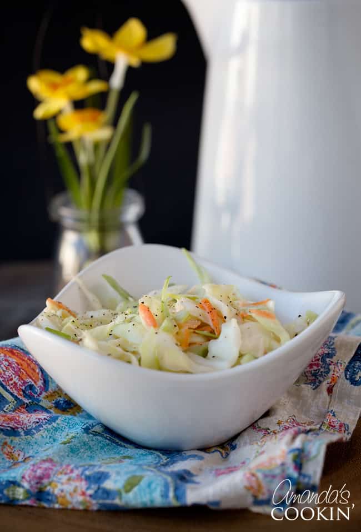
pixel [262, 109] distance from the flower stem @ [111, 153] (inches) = 4.9
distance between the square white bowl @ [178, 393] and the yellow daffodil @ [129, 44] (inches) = 14.2
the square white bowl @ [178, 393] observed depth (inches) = 16.9
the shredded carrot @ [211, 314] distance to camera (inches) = 18.4
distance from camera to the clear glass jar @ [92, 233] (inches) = 29.7
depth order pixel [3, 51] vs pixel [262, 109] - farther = pixel [3, 51]
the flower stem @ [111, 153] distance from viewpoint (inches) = 29.4
